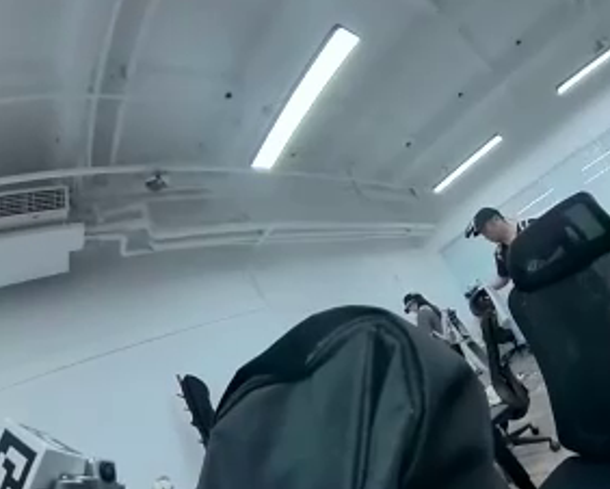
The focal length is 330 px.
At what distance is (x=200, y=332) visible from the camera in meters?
3.011

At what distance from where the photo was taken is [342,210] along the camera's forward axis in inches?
183.96

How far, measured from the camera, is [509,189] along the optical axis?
503.4 cm

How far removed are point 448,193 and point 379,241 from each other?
6.112 feet

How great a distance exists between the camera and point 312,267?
164.96 inches

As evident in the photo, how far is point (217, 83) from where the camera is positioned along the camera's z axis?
293.6 cm

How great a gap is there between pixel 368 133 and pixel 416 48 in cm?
127.9

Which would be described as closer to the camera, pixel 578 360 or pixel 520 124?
pixel 578 360

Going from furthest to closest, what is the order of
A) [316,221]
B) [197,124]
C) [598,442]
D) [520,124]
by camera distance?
[520,124], [316,221], [197,124], [598,442]

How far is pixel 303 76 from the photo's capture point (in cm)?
222.2

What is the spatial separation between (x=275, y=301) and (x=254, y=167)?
1502 millimetres

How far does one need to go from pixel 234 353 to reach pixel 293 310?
0.883 metres

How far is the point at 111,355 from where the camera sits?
8.284 ft

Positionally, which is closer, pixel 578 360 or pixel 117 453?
pixel 578 360

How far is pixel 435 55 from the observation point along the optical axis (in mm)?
3675

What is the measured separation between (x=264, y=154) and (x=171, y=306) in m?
1.597

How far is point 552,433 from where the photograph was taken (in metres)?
1.516

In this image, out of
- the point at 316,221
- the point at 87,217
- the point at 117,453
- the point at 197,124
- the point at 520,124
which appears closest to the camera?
the point at 117,453

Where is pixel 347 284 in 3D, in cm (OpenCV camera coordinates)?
(54.7, 51.4, 430.1)

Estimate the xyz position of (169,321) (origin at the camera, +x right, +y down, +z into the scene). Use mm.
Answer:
(-1261, 648, 2949)

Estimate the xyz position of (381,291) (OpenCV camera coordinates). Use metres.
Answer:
(1.080, 0.634, 4.548)

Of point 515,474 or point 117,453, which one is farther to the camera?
point 117,453

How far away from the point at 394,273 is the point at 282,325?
2224 mm
